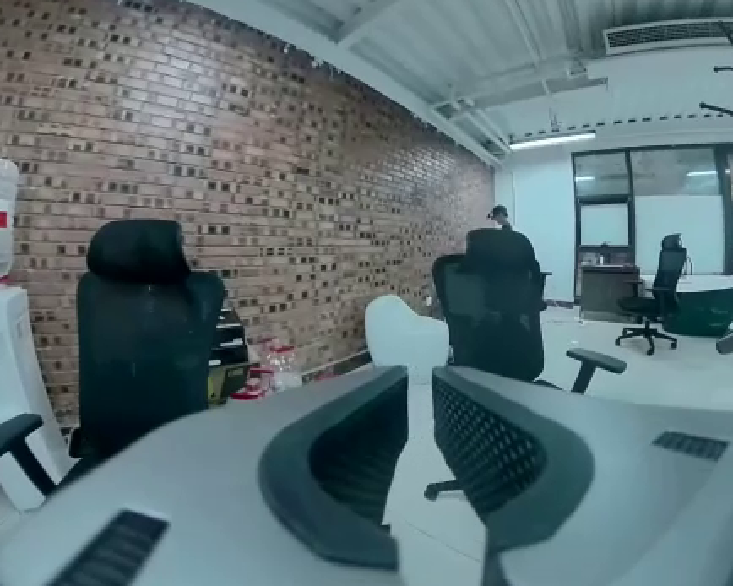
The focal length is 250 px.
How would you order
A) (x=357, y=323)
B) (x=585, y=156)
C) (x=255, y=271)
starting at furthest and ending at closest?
(x=585, y=156) → (x=357, y=323) → (x=255, y=271)

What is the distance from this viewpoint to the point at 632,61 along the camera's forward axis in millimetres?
1065

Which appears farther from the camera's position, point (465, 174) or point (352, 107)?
point (465, 174)

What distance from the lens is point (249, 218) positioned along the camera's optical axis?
1975 millimetres

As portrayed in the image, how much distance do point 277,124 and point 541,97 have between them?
3793 millimetres

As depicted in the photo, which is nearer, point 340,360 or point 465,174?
point 340,360

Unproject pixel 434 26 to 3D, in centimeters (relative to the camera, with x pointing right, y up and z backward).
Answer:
(63.0, 303.1, -186.6)

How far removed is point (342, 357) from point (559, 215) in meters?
5.67

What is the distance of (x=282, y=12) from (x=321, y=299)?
2.99m

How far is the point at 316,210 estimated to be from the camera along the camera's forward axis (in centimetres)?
236.5

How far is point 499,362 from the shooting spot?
1024mm

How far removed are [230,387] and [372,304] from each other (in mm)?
1620

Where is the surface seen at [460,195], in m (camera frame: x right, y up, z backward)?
(1.711, 1.792, -4.265)

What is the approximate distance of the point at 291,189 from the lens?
2.16 metres

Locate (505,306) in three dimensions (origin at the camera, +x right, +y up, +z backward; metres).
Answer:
(0.581, -0.078, -0.995)

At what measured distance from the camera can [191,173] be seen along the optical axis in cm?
161.0

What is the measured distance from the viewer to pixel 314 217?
2364 mm

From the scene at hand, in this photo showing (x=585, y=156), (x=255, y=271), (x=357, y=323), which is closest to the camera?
(x=255, y=271)

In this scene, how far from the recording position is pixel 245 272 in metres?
2.05

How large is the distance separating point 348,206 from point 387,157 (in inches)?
36.31

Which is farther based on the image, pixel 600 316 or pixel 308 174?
pixel 600 316

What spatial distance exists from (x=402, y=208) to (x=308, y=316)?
71.16 inches

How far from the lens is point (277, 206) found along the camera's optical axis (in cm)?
211.0
